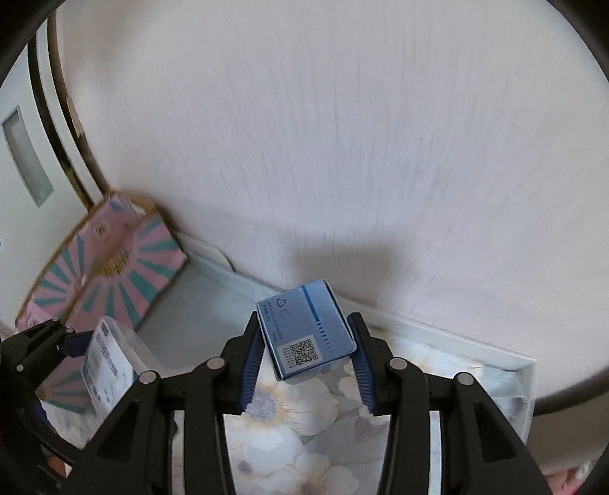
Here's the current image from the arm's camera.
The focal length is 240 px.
Prompt: Is the floral cloth at [289, 423] down or up from the small blue carton at [306, 334], going by the image?
Response: Down

Prompt: Is the small blue carton at [306, 334] over 0.78 in wide?
Response: Yep

Prompt: How does the floral cloth at [289, 423] compare with the small blue carton at [306, 334] in distance from the camera? Answer closer or farther.
Response: Farther

